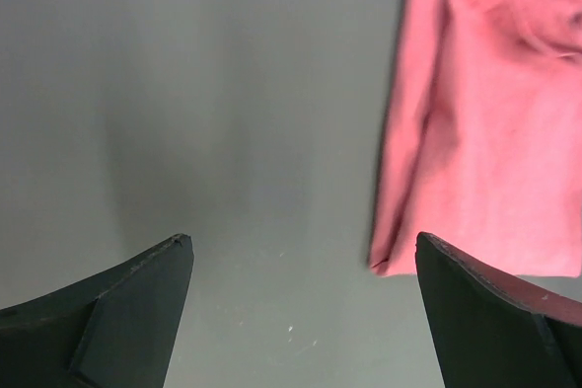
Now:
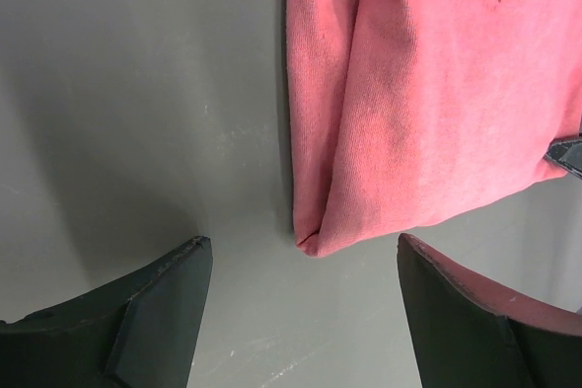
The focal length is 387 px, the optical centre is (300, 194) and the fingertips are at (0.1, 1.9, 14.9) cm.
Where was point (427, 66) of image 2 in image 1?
[468, 159]
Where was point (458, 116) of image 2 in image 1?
[487, 196]
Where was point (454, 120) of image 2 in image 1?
[484, 198]
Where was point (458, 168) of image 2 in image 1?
[486, 231]
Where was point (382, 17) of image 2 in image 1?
[442, 128]
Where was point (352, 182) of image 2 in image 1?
[416, 223]
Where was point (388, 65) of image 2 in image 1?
[444, 154]
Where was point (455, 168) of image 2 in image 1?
[484, 230]
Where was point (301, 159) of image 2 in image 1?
[382, 207]
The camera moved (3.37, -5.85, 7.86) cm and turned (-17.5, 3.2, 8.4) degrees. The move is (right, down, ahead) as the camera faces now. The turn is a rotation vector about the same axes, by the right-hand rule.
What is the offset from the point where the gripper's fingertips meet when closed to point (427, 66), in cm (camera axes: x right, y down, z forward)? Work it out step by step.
In image 1: (468, 159)
Lens distortion: small
Corrected for the turn = (468, 159) rotated by (17.5, -3.2, -8.4) degrees = (440, 10)
Parallax in y = 10 − 66 = -56 px
Pixels from centre = 10 − 194 = -184 px
Depth = (focal length × move down − pixels from centre × move ahead) ÷ parallax = (387 × (-5.85) − (-184) × 7.86) ÷ (-56) = (-2263.95 − (-1446.24)) ÷ (-56) = -817.71 ÷ (-56) = 14.6 cm
Right of the camera = (x − centre x) × depth ÷ focal length = (427 − 300) × 14.6 ÷ 387 = 4.8 cm
Down from the camera = (y − centre y) × depth ÷ focal length = (66 − 194) × 14.6 ÷ 387 = -4.8 cm
From the fingertips = (right, down, depth) − fingertips = (4.8, -4.8, 14.6) − (0.1, 1.9, 14.9) = (4.7, -6.7, -0.3) cm
If I closed now, would that point be between the fingertips? no
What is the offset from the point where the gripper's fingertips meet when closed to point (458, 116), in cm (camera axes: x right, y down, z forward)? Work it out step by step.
In image 1: (487, 196)
Lens distortion: small
Corrected for the turn = (487, 196) rotated by (17.5, -3.2, -8.4) degrees = (460, 49)
Parallax in y = 49 − 116 = -67 px
Pixels from centre = 49 − 194 = -145 px
Depth = (focal length × move down − pixels from centre × move ahead) ÷ parallax = (387 × (-5.85) − (-145) × 7.86) ÷ (-67) = (-2263.95 − (-1139.7)) ÷ (-67) = -1124.25 ÷ (-67) = 16.8 cm
Right of the camera = (x − centre x) × depth ÷ focal length = (458 − 300) × 16.8 ÷ 387 = 6.9 cm
Down from the camera = (y − centre y) × depth ÷ focal length = (116 − 194) × 16.8 ÷ 387 = -3.4 cm
From the fingertips = (right, down, depth) − fingertips = (6.9, -3.4, 16.8) − (0.1, 1.9, 14.9) = (6.8, -5.3, 1.9) cm
If I closed now, would that point be between the fingertips? no
